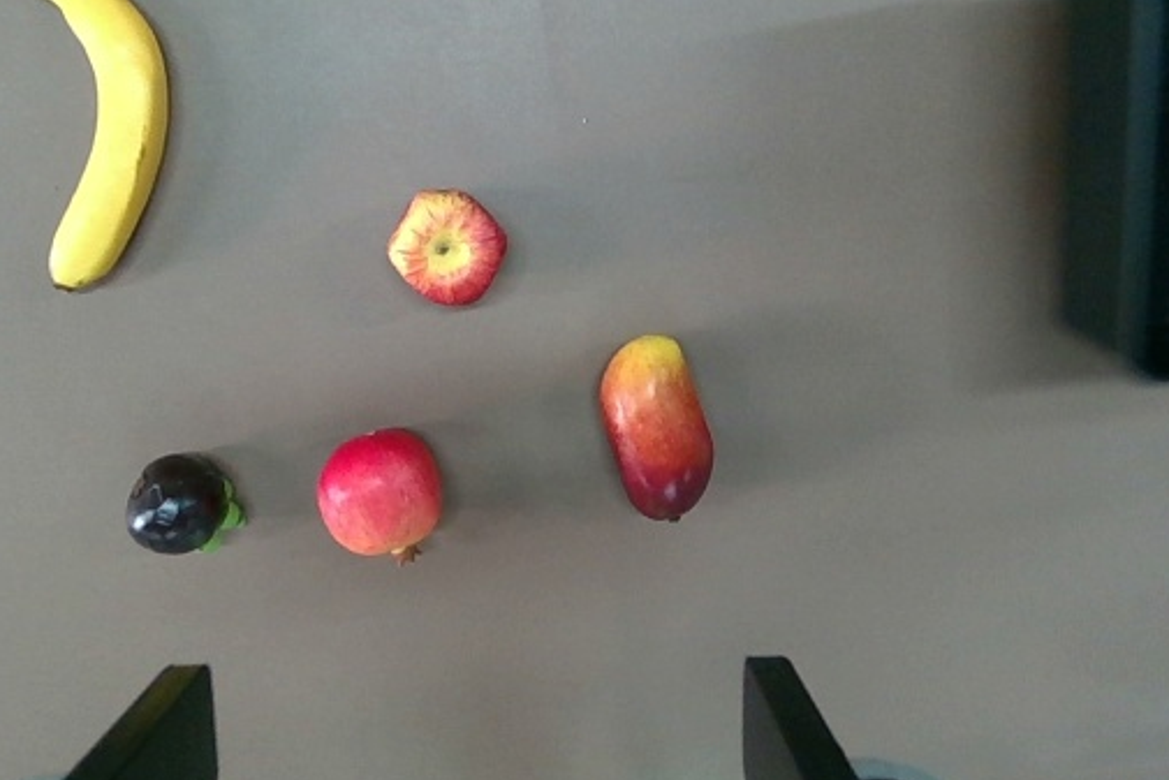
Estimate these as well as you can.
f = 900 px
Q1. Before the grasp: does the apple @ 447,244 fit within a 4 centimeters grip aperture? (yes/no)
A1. no

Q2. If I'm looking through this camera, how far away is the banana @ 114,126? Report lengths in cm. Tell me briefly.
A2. The banana @ 114,126 appears at a camera distance of 52.5 centimeters.

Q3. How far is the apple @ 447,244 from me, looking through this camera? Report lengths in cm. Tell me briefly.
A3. Relative to the camera, the apple @ 447,244 sits at a depth of 51.9 centimeters.

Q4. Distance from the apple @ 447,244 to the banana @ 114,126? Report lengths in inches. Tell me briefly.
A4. Measured point to point, the banana @ 114,126 and the apple @ 447,244 are 8.3 inches apart.

